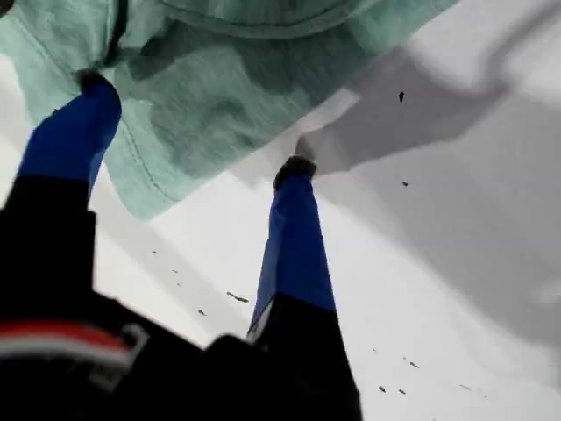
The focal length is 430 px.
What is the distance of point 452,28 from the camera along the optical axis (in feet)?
0.341

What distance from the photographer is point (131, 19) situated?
0.459 feet
